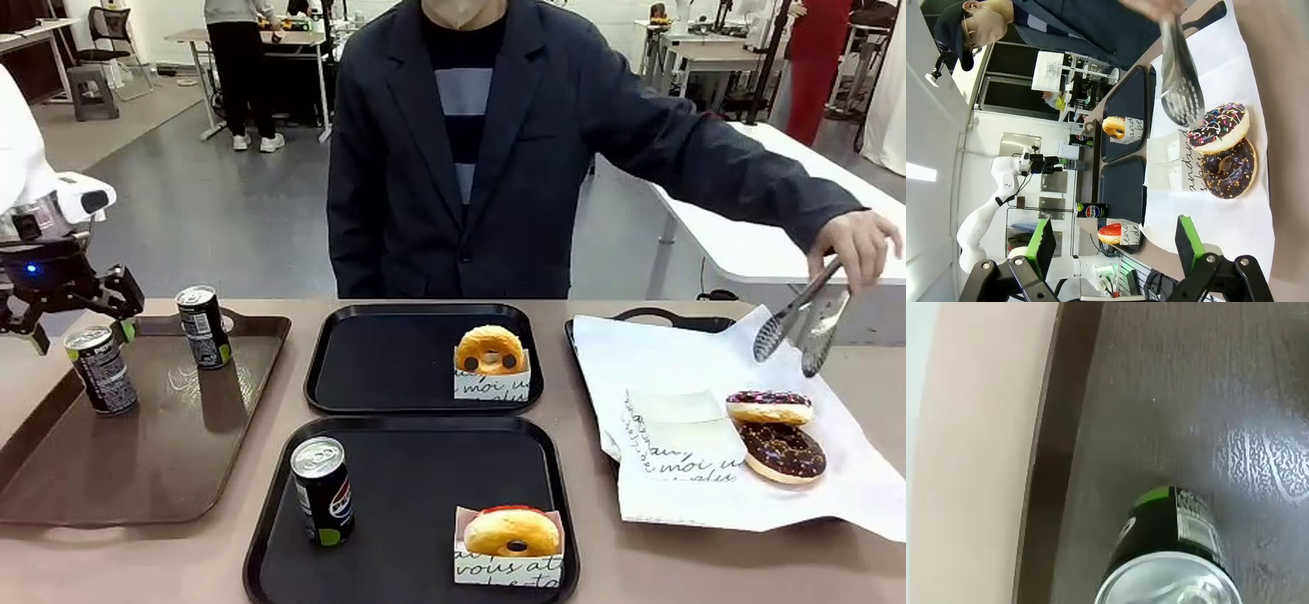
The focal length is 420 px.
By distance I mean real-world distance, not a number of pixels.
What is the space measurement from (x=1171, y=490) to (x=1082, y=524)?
6.1cm

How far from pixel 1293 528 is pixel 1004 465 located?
0.600 ft

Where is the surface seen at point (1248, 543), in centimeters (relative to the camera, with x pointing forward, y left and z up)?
(24.2, -8.6, -5.5)

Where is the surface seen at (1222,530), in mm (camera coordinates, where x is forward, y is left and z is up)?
(244, -69, -46)

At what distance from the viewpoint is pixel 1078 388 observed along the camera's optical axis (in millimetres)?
241

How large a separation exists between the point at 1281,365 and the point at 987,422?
7.07 inches

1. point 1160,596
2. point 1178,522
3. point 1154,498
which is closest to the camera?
point 1160,596

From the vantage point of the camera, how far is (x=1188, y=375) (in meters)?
0.235

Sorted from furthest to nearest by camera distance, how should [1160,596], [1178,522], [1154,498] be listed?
[1154,498]
[1178,522]
[1160,596]

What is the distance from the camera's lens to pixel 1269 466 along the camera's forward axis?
23.4cm

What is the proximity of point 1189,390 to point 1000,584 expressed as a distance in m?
0.177

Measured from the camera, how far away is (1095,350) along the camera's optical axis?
0.791 ft

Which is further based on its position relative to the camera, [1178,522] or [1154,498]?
[1154,498]

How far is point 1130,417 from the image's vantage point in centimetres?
24.3

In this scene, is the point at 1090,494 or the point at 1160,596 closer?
the point at 1160,596

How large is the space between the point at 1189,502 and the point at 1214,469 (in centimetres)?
3.3

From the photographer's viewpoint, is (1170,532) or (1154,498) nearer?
(1170,532)

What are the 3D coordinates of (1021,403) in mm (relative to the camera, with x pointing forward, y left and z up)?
(253, 53, 31)

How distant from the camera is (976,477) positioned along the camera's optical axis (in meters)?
0.263

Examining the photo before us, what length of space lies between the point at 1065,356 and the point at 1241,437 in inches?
4.32

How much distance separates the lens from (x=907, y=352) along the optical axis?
26.0cm

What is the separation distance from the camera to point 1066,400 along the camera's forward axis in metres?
0.238

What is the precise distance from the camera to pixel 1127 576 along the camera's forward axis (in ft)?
0.433
